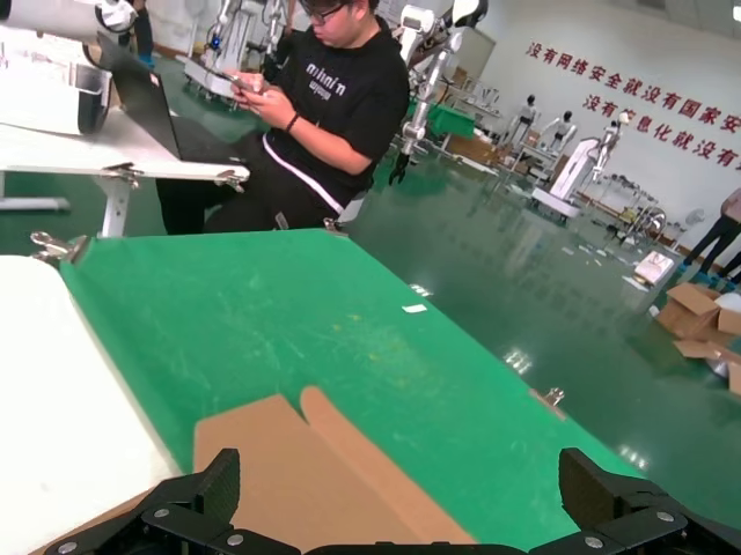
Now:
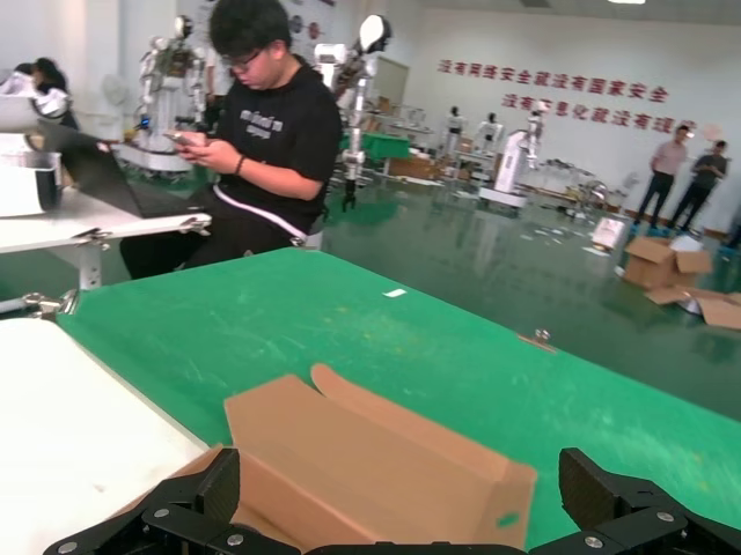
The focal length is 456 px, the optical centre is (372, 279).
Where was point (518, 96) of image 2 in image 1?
[601, 100]
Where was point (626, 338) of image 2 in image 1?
[642, 384]
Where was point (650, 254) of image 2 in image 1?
[692, 304]
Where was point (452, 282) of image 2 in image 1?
[479, 281]
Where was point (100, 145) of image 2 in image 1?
[152, 76]
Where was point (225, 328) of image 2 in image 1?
[227, 316]
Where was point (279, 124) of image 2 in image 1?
[342, 87]
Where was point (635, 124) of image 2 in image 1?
[717, 158]
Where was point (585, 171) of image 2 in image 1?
[649, 196]
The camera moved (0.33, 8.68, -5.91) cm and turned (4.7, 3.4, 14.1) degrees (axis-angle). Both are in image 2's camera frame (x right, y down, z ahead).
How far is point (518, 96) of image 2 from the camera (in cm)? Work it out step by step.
Same point in image 1: (601, 100)
Lens distortion: small
Without the rotation = (601, 100) rotated by (-4.7, -3.4, -14.1) degrees = (519, 101)
Shift in y = 101 - 96 = 5 px, too small to triangulate
Estimated depth ≈ 645.2 cm
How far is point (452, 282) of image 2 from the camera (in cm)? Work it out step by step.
Same point in image 1: (479, 281)
Lens distortion: small
Without the rotation = (479, 281) rotated by (-4.7, -3.4, -14.1) degrees = (453, 295)
Shift in y = 295 - 282 = 13 px
Pixels from centre = 295 - 279 = 16 px
Depth = (focal length × move down - pixels from centre × move ahead) / shift = (456 × 8.68 - 16 × (-5.91)) / 13 = (3958.08 - (-94.56)) / 13 = 4052.64 / 13 = 311.7 cm
